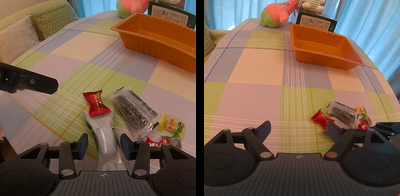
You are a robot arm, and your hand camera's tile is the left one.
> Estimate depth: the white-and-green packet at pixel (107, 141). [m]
That's 0.130 m.
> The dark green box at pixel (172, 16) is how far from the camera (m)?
It's about 0.346 m away.
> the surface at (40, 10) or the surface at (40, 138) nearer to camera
Pretty sure it's the surface at (40, 138).
